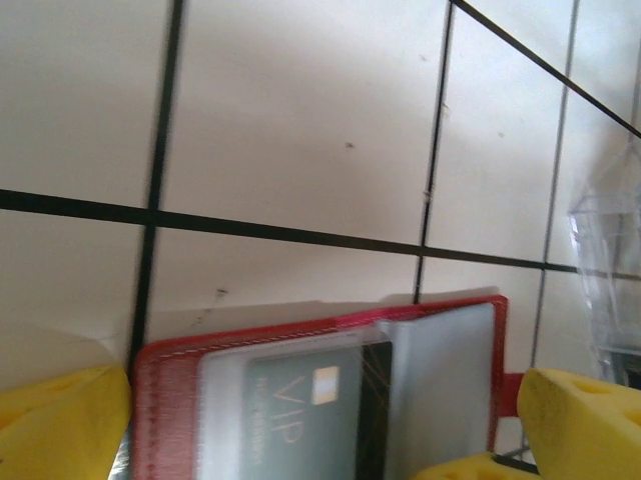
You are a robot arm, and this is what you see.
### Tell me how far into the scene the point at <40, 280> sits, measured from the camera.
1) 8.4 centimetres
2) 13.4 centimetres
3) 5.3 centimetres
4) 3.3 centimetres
1

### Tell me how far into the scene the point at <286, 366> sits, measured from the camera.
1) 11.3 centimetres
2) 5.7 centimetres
1

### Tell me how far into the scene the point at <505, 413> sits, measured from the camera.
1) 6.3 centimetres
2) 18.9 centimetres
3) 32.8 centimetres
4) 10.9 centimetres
2

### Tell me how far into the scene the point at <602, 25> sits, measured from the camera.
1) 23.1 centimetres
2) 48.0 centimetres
1

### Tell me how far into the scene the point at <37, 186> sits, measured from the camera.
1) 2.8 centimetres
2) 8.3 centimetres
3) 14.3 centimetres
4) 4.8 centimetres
2

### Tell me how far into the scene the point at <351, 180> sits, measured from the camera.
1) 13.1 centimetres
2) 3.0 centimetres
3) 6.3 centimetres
1

